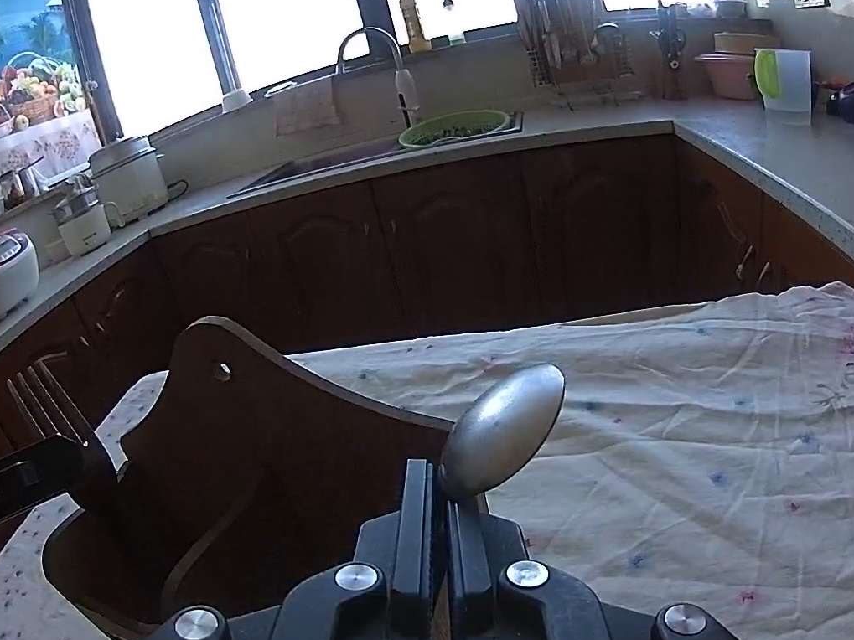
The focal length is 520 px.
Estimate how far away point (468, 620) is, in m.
0.07
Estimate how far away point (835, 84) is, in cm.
81.5
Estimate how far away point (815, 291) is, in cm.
37.5
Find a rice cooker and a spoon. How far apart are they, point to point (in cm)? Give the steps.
Rice cooker: pixel (124, 168), depth: about 149.1 cm
Spoon: pixel (505, 425), depth: about 10.4 cm
Gap in the image plane: about 124.0 cm
Depth gap = 149.1 - 10.4 = 138.7 cm
Total distance = sqrt(gap in the image plane^2 + depth gap^2) = sqrt(124.0^2 + 138.7^2) = 186.0 cm
